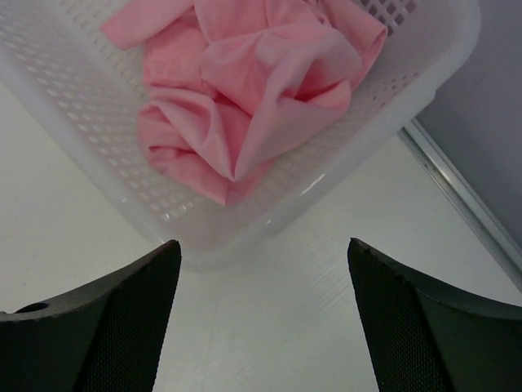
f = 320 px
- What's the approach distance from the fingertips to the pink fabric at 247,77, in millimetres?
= 136
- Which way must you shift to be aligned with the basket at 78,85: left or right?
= left
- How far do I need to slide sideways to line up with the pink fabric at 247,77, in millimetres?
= left by 13
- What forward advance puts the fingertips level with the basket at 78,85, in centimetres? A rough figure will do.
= 15
